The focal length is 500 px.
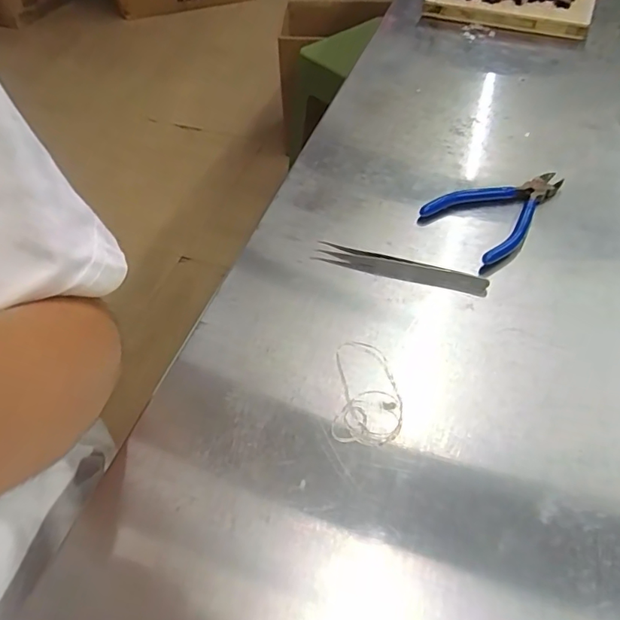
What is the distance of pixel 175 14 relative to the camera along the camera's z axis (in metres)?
2.222

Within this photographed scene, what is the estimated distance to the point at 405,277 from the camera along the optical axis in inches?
15.10

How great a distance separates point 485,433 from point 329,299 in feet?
0.459

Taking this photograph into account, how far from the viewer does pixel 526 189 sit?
0.418 m

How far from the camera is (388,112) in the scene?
1.694 ft

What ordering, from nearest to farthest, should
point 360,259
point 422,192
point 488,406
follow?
point 488,406 < point 360,259 < point 422,192

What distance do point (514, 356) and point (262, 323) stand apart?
0.565ft

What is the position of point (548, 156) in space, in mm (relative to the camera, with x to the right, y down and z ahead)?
(217, -139, 455)

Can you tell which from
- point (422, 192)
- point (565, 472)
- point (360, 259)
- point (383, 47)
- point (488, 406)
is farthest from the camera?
point (383, 47)

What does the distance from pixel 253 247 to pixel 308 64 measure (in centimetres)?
87.9

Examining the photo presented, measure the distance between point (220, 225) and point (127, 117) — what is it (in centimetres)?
68.3

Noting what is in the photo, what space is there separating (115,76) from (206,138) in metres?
0.496

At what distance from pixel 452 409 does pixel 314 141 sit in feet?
0.993

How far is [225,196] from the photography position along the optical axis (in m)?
1.524

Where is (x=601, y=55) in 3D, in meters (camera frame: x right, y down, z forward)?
(0.332, -0.290, 0.570)

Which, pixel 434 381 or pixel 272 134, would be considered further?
pixel 272 134

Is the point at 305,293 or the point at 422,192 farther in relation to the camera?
the point at 422,192

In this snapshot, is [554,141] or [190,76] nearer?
[554,141]

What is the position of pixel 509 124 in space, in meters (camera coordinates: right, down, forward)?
(0.195, -0.181, 0.489)

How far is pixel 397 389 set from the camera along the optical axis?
32.1 centimetres

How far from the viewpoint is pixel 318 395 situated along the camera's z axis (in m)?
0.320

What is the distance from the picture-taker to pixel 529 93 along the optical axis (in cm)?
52.5

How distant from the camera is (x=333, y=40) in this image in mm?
1282
